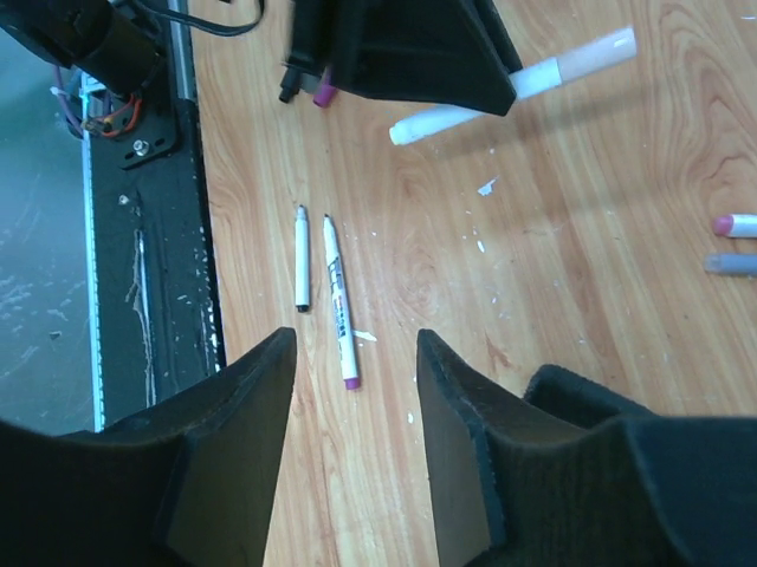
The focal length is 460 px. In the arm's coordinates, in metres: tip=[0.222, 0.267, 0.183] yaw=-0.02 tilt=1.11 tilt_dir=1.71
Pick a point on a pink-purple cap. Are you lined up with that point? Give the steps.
Pink-purple cap: at (724, 223)
Going straight down, the gripper lands at: (440, 363)
Error right in the image: about 0.170 m
Error up in the image: about 0.077 m
Image right, in the arm's axes = (cos(yaw), sin(yaw)) = (cos(-0.02), sin(-0.02)) = (1.000, -0.020)
Image up, in the arm's axes = (-sin(yaw), cos(yaw)) = (0.020, 1.000)
Move = error right * image right + error up * image up = 0.170 * (1.000, -0.020) + 0.077 * (0.020, 1.000) = (0.172, 0.074) m
Goal = tip + move = (0.222, 0.267) + (0.172, 0.074) = (0.394, 0.341) m
Distance to move = sqrt(0.172^2 + 0.074^2) = 0.187 m
Lined up (within 0.02 m)? 0.187 >= 0.02, so no
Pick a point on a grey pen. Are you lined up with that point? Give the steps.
Grey pen: at (729, 265)
Going straight down, the gripper lands at: (440, 363)
Error right in the image: about 0.169 m
Error up in the image: about 0.052 m
Image right, in the arm's axes = (cos(yaw), sin(yaw)) = (cos(-0.02), sin(-0.02)) = (1.000, -0.020)
Image up, in the arm's axes = (-sin(yaw), cos(yaw)) = (0.020, 1.000)
Move = error right * image right + error up * image up = 0.169 * (1.000, -0.020) + 0.052 * (0.020, 1.000) = (0.170, 0.049) m
Goal = tip + move = (0.222, 0.267) + (0.170, 0.049) = (0.392, 0.316) m
Distance to move = sqrt(0.170^2 + 0.049^2) = 0.177 m
Lined up (within 0.02 m)? 0.177 >= 0.02, so no
